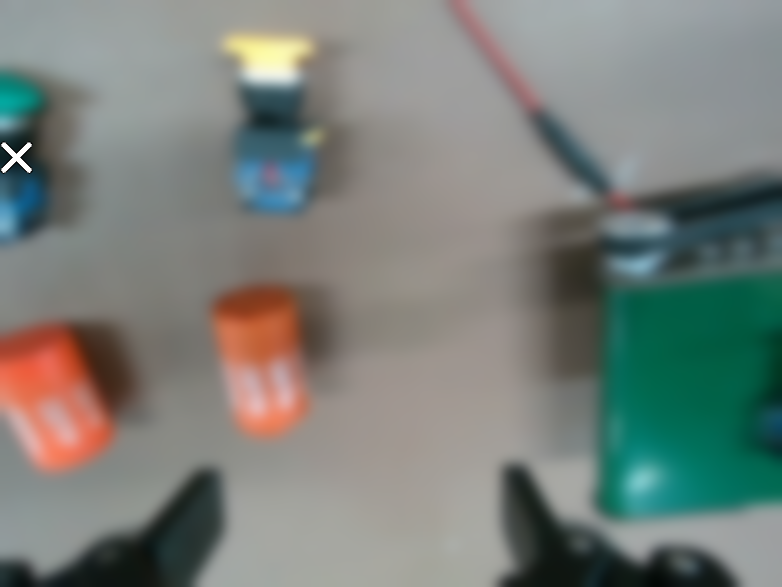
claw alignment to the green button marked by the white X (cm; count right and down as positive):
[-17.9, -12.6]
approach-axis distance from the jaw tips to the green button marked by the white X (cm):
8.1
